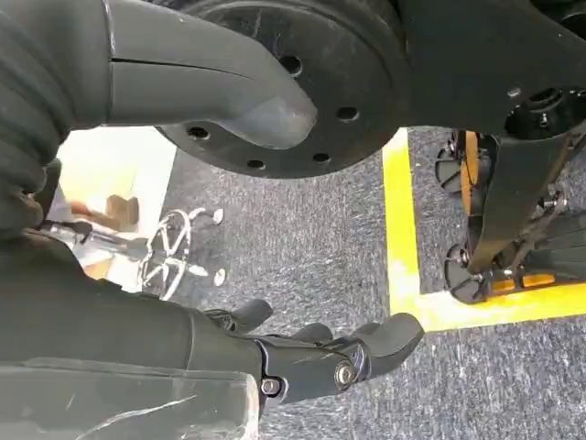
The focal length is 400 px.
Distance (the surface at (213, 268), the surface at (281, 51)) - 104 cm
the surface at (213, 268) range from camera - 114 cm
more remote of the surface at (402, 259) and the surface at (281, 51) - The surface at (402, 259)
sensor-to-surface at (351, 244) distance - 83 cm
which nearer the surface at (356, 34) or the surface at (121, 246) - The surface at (356, 34)
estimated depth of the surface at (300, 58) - 15 cm
